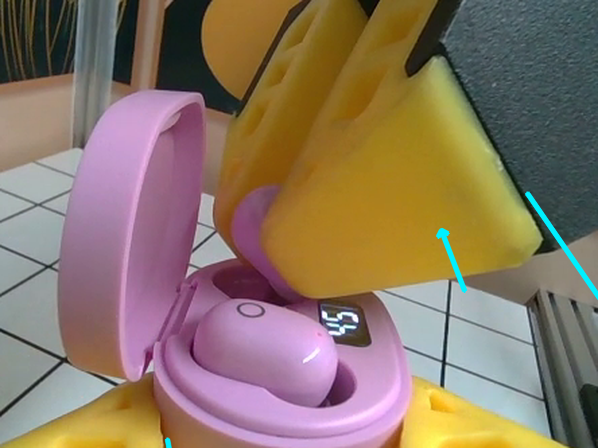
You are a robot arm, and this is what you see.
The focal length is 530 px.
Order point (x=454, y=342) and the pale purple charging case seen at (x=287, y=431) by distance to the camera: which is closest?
pale purple charging case seen at (x=287, y=431)

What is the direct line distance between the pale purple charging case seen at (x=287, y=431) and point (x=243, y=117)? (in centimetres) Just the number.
8

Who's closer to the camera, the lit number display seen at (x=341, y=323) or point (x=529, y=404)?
lit number display seen at (x=341, y=323)

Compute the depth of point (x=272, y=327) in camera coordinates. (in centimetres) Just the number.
7

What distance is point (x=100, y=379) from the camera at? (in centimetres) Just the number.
41

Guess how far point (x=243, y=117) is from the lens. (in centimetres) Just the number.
12

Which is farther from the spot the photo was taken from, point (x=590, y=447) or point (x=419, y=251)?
point (x=590, y=447)

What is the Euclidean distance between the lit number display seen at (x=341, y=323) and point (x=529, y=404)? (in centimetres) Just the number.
50

